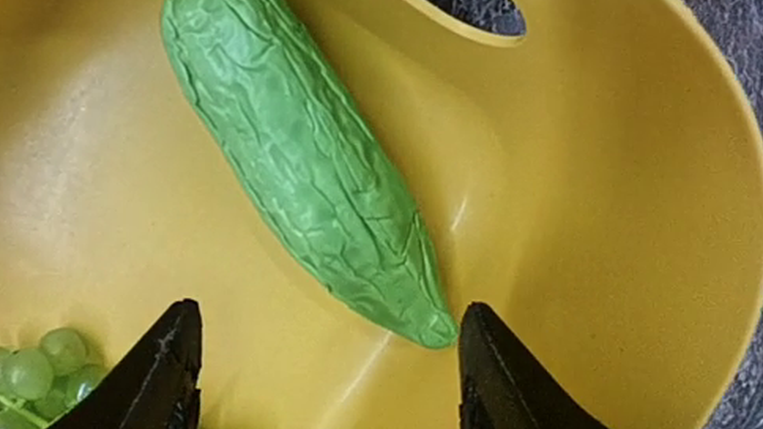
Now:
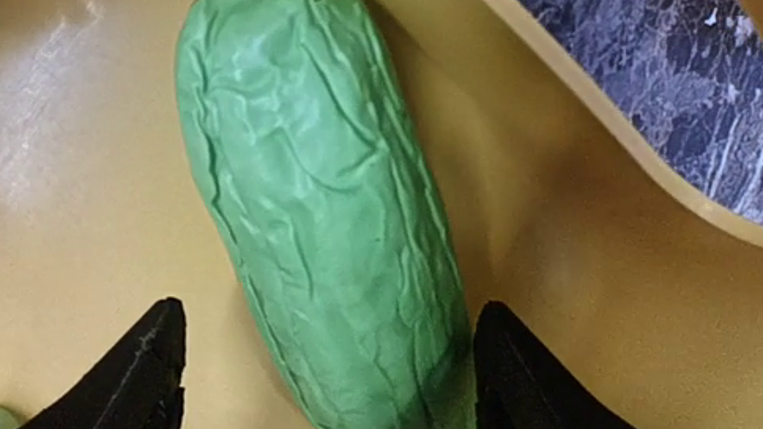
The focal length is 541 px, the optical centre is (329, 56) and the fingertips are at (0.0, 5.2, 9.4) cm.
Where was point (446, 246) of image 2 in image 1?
[349, 107]
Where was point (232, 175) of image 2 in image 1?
[201, 81]
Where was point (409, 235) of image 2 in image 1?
[308, 92]
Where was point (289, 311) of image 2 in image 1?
[252, 160]
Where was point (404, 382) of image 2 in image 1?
[341, 202]
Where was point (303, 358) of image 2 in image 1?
[271, 195]
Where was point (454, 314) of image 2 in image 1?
[369, 153]
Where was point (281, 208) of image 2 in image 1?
[229, 90]
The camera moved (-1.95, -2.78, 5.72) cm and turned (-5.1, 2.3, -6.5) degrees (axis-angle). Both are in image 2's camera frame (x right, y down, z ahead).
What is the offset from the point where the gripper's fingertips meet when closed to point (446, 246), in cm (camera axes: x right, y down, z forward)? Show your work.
Match in image 1: (349, 107)
Lens distortion: small
With the camera's turn undone = (349, 107) rotated by (5.1, -2.3, 6.5) degrees = (324, 59)
Disparity in y = 59 - 246 = -187 px
Pixels from centre = 59 - 56 = 3 px
Depth = (focal length × move down - pixels from centre × move ahead) / disparity = (541 × (-2.78) - 3 × 5.72) / (-187) = (-1503.98 - 17.16) / (-187) = -1521.14 / (-187) = 8.1 cm
Right of the camera ≈ 1.9 cm
Down from the camera ≈ 3.0 cm
Offset = (right, down, depth) - fingertips = (1.9, 3.0, 8.1) - (0.0, 5.2, 9.4) = (1.9, -2.2, -1.3) cm
Is that point where the fingertips would close? no
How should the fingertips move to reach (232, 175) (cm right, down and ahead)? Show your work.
Match in image 1: (201, 81)
Lens distortion: small
With the camera's turn undone = (201, 81) rotated by (5.1, -2.3, 6.5) degrees = (178, 17)
Disparity in y = 17 - 175 = -158 px
Pixels from centre = 17 - 56 = -39 px
Depth = (focal length × move down - pixels from centre × move ahead) / disparity = (541 × (-2.78) - (-39) × 5.72) / (-158) = (-1503.98 - (-223.08)) / (-158) = -1280.9 / (-158) = 8.1 cm
Right of the camera = (x - centre x) × depth / focal length = (232 - 329) × 8.1 / 541 = -1.5 cm
Down from the camera = (y - centre y) × depth / focal length = (175 - 56) × 8.1 / 541 = 1.8 cm
Offset = (right, down, depth) - fingertips = (-1.5, 1.8, 8.1) - (0.0, 5.2, 9.4) = (-1.5, -3.4, -1.3) cm
Is that point where the fingertips would close? no
